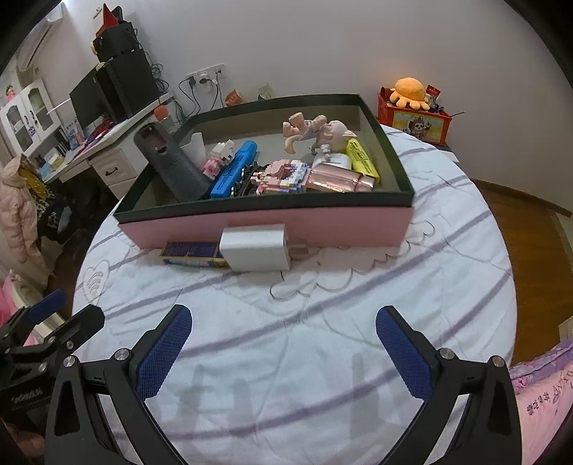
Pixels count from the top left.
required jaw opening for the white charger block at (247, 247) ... 5.2 centimeters
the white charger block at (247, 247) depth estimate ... 16.0 centimeters
